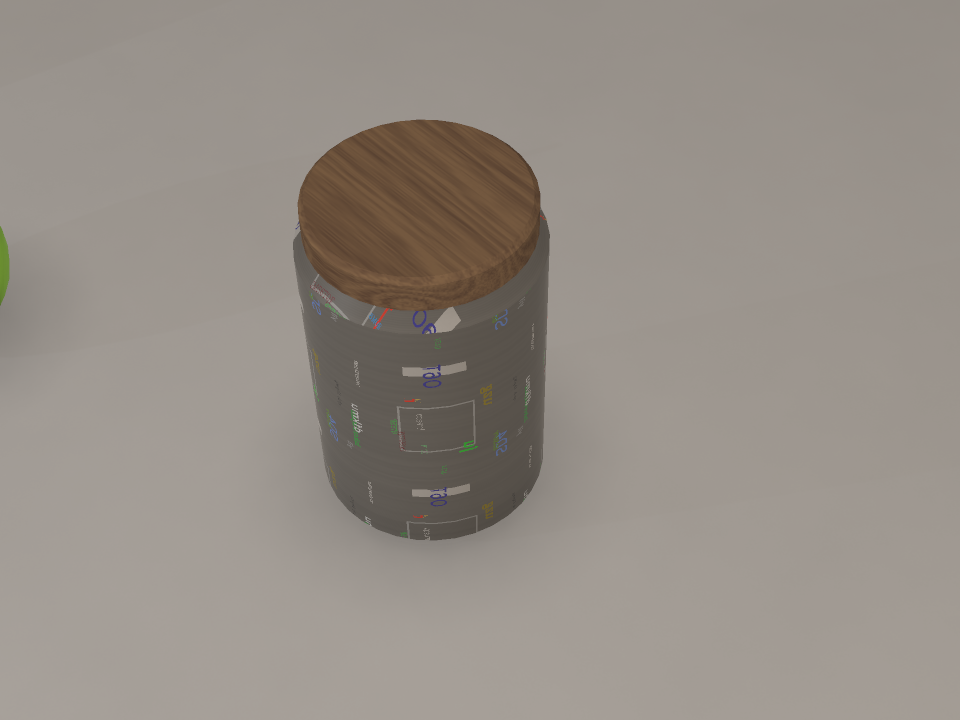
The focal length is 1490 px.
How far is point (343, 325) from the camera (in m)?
0.477
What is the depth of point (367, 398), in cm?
49.9
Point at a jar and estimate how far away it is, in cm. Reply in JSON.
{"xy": [426, 324], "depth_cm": 46.8}
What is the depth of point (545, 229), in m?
0.497
